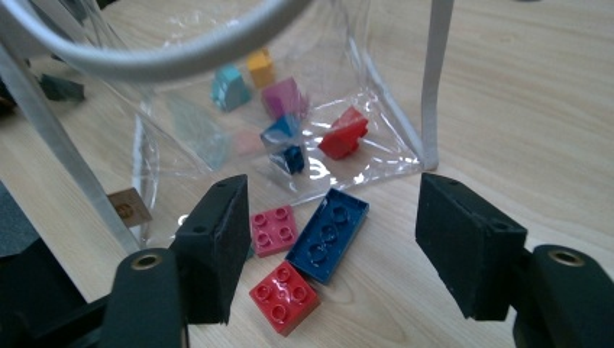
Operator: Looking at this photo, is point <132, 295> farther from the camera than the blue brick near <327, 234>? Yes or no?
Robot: No
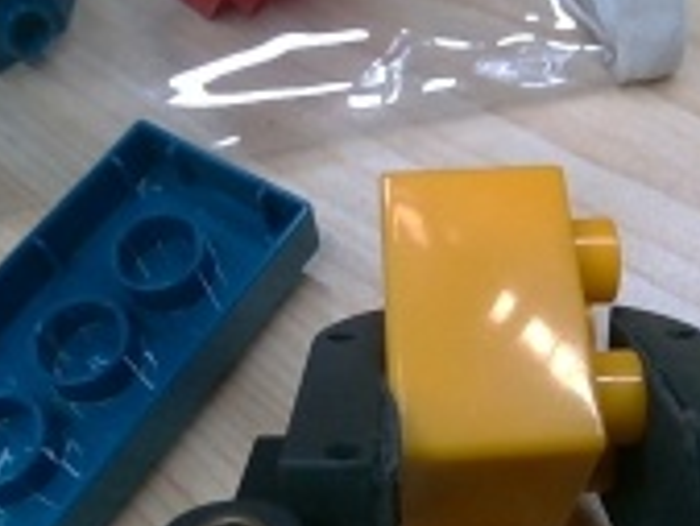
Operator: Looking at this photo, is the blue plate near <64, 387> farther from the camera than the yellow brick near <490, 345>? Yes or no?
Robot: Yes
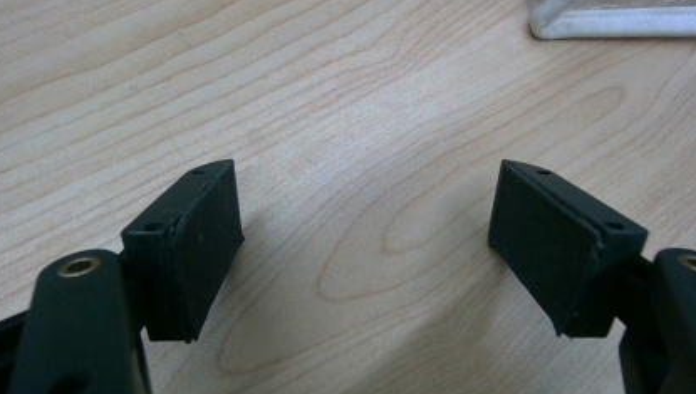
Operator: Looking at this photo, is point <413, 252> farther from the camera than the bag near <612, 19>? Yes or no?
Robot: No
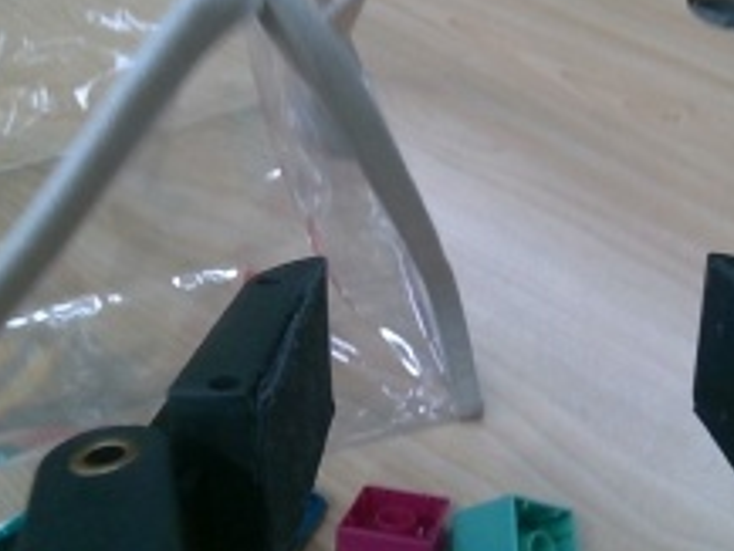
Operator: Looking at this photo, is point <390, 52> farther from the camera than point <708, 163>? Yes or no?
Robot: Yes
